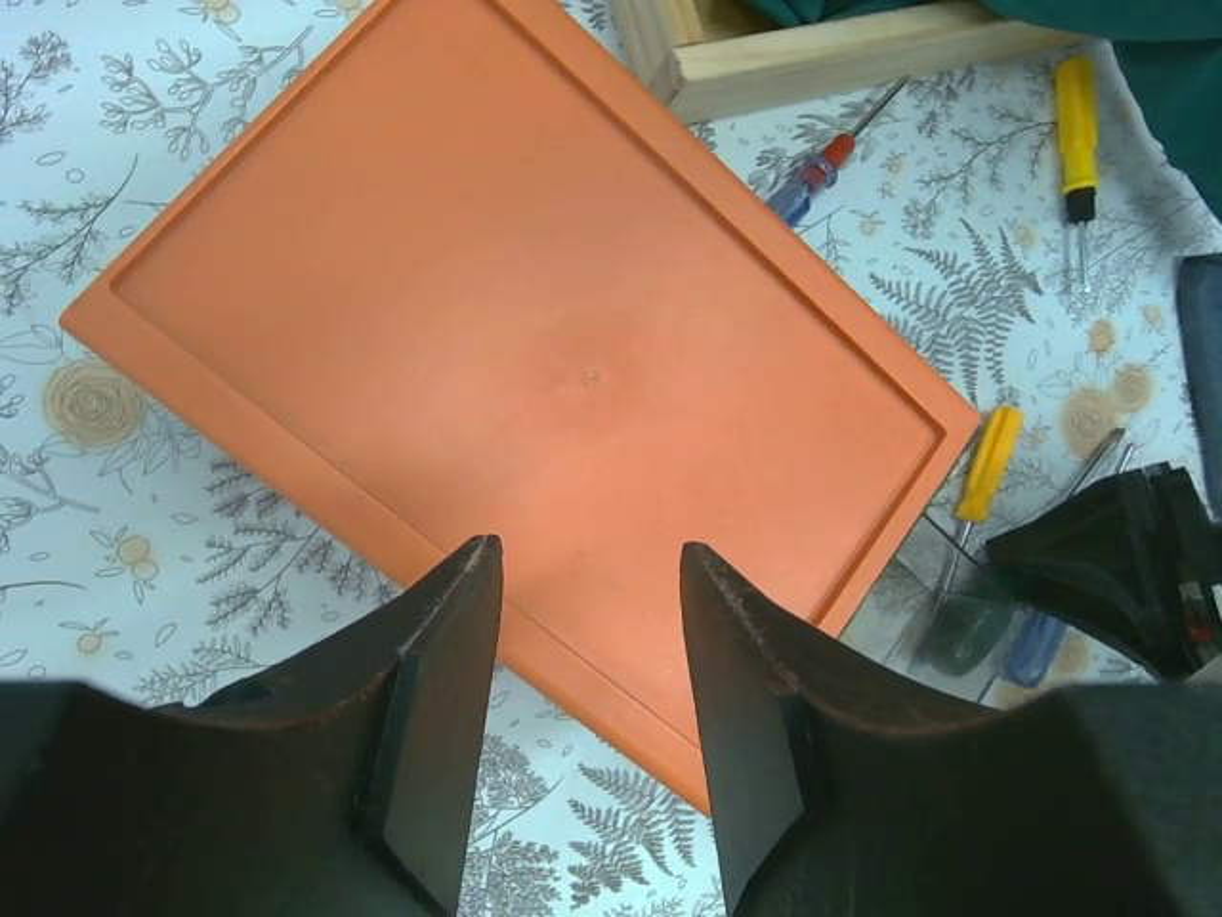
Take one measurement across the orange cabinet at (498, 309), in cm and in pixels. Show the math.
Real size ≈ 22.7 cm
Edges: (256, 124), (867, 590)
Size in pixels = √((867 − 256)² + (590 − 124)²) = 768 px
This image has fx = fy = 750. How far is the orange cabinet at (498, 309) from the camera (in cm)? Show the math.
Distance from the camera = focal length × real size ÷ size in pixels = 750 × 22.7 ÷ 768 = 22.2 cm
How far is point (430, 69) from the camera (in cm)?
21.4
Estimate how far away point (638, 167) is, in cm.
23.0
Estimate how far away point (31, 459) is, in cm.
31.3
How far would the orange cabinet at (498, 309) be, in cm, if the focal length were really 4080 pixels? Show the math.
Distance from the camera = focal length × real size ÷ size in pixels = 4080 × 22.7 ÷ 768 = 120.6 cm
